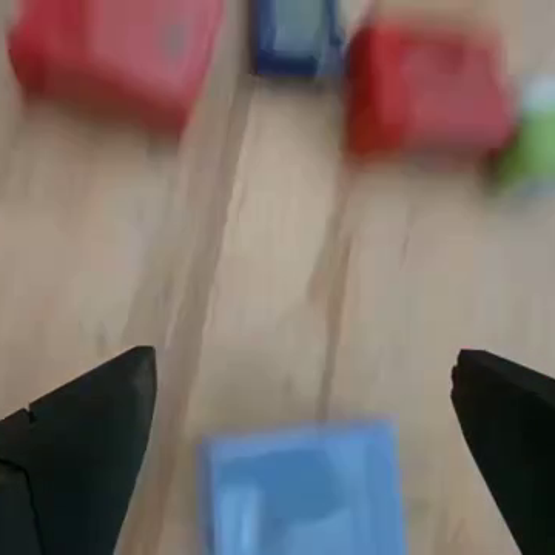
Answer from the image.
Input: Vertically, in the gripper's view, how far is the light blue block located at 301,486 from the jaws' center line? (in mm) Roughly is fine. Leave out the unit. Use signs: + is down.
Output: 43
Input: fingertips to the light blue block located at 301,486, forward component along the gripper's pointing direction only? (in mm) Roughly is fine. Leave out the unit.
Output: 11
